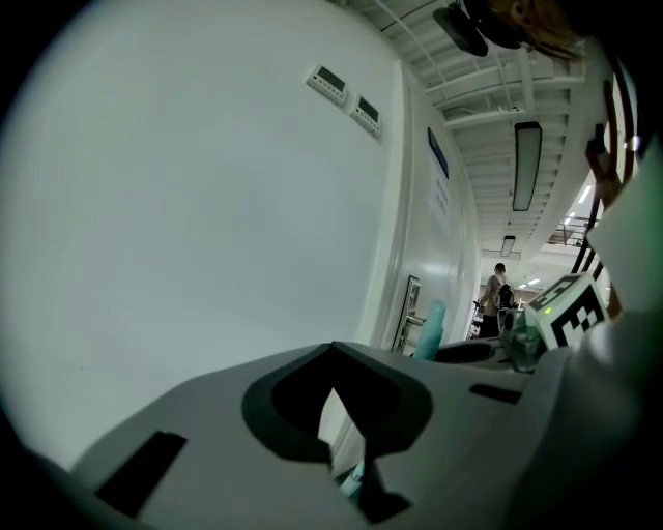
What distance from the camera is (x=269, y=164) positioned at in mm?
190

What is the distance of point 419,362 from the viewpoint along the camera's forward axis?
71mm

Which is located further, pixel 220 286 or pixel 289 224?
pixel 289 224

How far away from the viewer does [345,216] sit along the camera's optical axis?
11.03 inches

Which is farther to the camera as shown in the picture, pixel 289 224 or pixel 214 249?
pixel 289 224

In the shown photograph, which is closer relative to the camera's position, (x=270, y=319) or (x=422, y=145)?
(x=270, y=319)

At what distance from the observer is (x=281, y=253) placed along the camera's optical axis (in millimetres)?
216

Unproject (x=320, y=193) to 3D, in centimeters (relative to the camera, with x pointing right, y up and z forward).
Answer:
(-1.7, 11.9, 24.4)

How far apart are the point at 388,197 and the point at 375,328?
0.304 meters

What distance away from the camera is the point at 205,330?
159 millimetres

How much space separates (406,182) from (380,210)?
15.6 cm

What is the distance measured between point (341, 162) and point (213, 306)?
313 millimetres

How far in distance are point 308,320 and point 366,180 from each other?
30.0 cm

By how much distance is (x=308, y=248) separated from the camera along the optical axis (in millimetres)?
242

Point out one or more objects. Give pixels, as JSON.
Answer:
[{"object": "person", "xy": [498, 294]}]

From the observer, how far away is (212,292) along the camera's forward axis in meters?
0.165

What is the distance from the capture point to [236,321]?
184 millimetres

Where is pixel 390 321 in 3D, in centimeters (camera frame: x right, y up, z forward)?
(16.7, -16.0, 41.2)
